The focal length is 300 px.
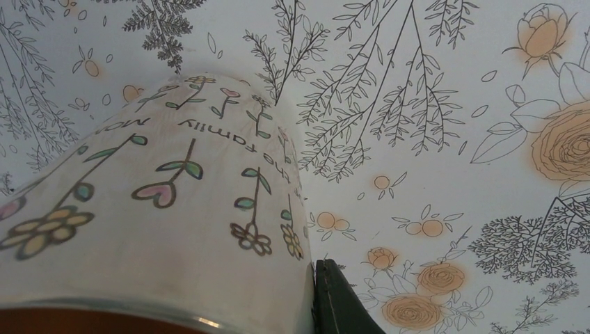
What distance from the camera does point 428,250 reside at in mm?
180

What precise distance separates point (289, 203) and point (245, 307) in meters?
0.04

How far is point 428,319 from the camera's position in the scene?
21.3 cm

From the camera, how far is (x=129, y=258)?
53mm

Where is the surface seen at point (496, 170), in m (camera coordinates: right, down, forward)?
(0.098, 0.002, 0.146)

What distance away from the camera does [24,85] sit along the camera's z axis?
179 mm

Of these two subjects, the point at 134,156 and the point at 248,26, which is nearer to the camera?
the point at 134,156

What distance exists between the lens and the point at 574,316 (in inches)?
7.26

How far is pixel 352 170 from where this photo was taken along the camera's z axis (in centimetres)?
16.3

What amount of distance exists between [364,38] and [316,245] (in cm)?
12.8

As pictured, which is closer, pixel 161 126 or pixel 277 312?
pixel 277 312

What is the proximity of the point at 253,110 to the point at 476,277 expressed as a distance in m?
0.17

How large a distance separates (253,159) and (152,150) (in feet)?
0.09

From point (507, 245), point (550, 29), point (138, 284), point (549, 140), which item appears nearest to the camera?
point (138, 284)

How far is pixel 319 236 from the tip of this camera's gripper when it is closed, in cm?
9.9

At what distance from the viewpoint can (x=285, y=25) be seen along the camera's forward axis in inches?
5.20

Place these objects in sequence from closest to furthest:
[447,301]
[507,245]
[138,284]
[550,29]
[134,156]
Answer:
[138,284]
[134,156]
[550,29]
[507,245]
[447,301]

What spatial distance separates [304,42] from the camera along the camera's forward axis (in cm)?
13.4

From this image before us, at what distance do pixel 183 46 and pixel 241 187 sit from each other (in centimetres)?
10.2

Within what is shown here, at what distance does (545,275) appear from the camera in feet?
0.57

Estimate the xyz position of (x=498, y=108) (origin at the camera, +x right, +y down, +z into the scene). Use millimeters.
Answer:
(89, -26, 132)

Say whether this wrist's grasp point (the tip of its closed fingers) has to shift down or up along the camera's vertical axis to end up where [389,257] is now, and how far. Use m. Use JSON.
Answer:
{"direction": "down", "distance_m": 0.023}

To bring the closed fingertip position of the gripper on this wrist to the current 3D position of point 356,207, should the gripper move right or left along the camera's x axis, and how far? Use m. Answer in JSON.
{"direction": "right", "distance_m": 0.033}

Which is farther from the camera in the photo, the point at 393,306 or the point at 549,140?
the point at 393,306

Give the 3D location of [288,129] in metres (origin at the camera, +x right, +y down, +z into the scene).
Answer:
(-0.004, -0.019, 0.157)

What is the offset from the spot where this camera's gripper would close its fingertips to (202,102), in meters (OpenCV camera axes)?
(-0.034, -0.056, 0.009)
